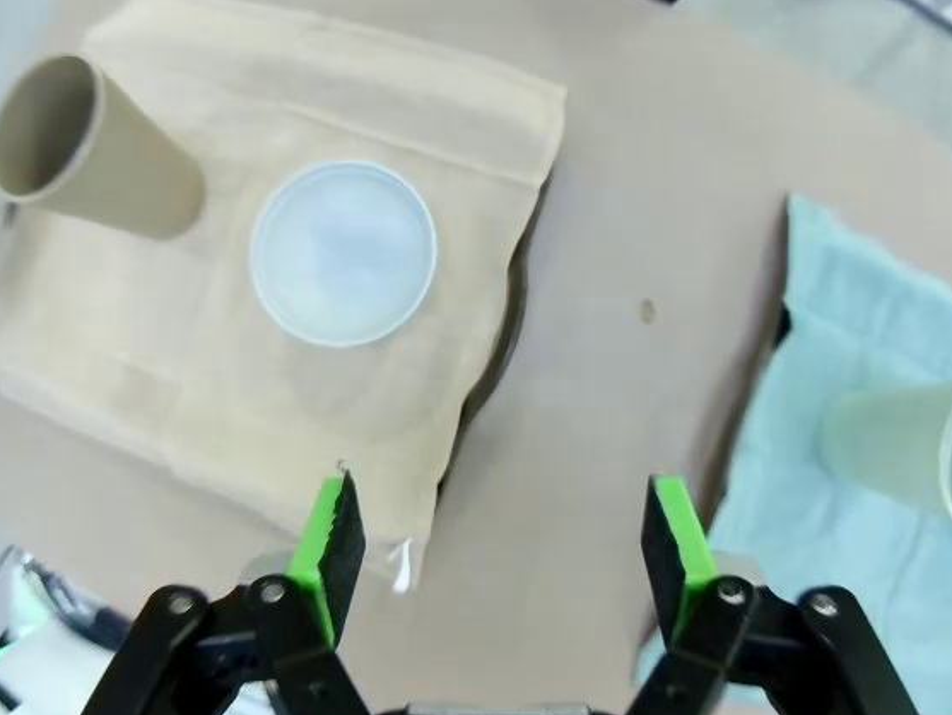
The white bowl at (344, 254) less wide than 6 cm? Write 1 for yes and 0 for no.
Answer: 0
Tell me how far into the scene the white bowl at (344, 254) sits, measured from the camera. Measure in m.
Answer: Depth: 0.399 m.
